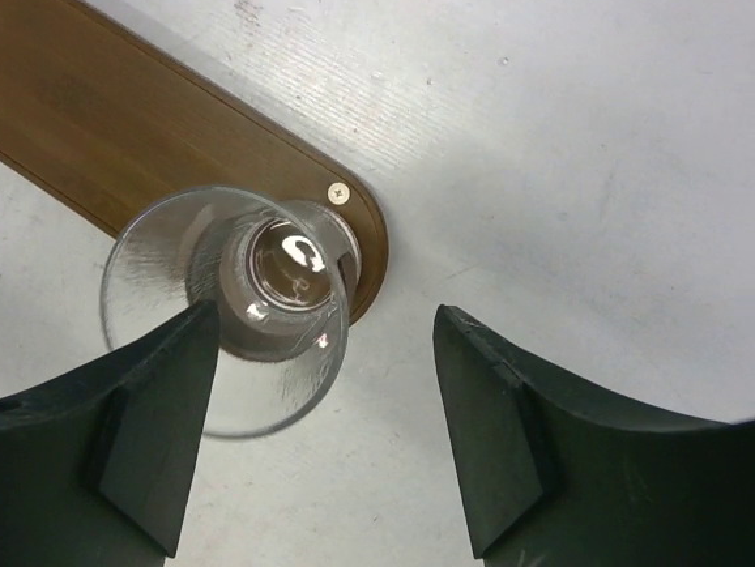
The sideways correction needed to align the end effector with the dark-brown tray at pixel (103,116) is 12cm left.
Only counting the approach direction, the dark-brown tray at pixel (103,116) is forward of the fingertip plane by 15cm.
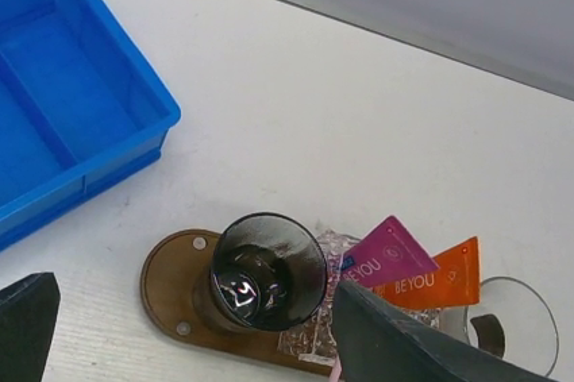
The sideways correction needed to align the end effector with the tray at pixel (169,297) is 3cm left.
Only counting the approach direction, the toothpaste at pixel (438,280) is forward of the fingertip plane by 13cm.
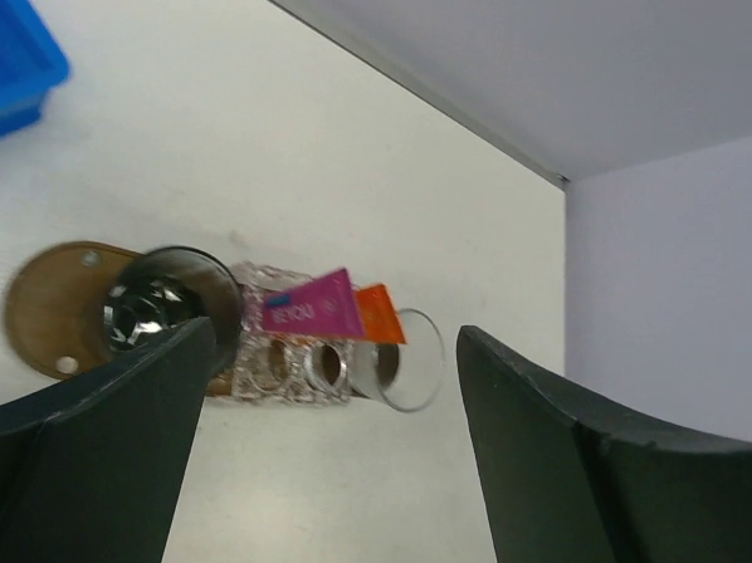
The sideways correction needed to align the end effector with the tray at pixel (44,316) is 20cm left.
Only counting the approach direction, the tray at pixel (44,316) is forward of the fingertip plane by 11cm.
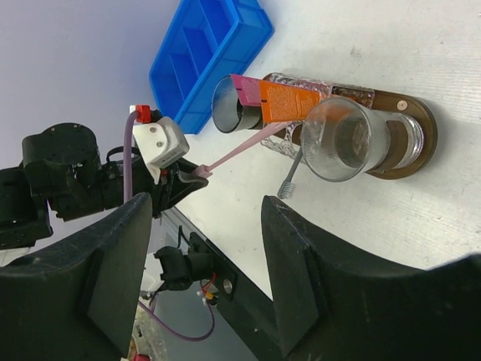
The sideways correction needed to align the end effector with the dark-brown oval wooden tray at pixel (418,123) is 23cm right.
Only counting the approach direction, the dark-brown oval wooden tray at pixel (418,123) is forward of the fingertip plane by 18cm.
